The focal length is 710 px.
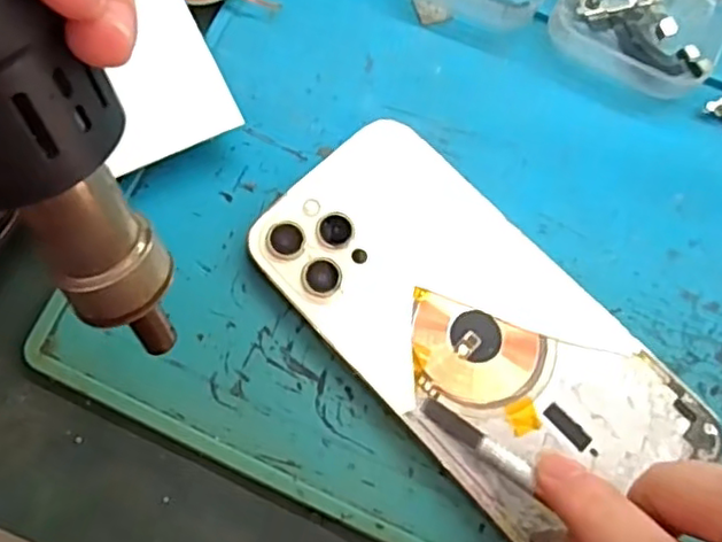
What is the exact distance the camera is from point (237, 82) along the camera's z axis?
0.269 m

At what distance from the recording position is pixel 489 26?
290 mm

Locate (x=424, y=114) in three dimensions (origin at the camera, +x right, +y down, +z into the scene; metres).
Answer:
(0.024, -0.061, 0.278)

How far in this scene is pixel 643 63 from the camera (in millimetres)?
289

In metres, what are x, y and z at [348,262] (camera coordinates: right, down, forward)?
(-0.005, -0.003, 0.247)

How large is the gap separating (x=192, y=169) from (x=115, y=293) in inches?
4.09

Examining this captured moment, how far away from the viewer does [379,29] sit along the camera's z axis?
0.940 ft

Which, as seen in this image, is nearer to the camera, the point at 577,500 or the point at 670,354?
the point at 577,500

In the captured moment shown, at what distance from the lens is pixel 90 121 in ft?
0.423

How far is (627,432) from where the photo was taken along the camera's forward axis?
9.79 inches

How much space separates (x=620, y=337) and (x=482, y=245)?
0.178 feet

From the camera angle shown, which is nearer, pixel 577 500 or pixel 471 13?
pixel 577 500

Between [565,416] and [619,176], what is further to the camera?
[619,176]

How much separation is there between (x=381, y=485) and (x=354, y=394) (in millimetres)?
30

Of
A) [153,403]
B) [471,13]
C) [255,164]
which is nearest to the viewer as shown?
[153,403]

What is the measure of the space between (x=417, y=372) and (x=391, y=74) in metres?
0.118

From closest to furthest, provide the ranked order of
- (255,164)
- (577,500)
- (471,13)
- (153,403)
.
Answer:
(577,500), (153,403), (255,164), (471,13)

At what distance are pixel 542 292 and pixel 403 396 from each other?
6.1cm

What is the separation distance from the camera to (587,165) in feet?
0.928

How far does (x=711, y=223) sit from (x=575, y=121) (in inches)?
2.42

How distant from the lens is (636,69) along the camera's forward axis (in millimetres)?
289

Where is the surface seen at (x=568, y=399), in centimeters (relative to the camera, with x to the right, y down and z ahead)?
(6.7, 4.1, 24.8)

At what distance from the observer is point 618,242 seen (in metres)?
0.275
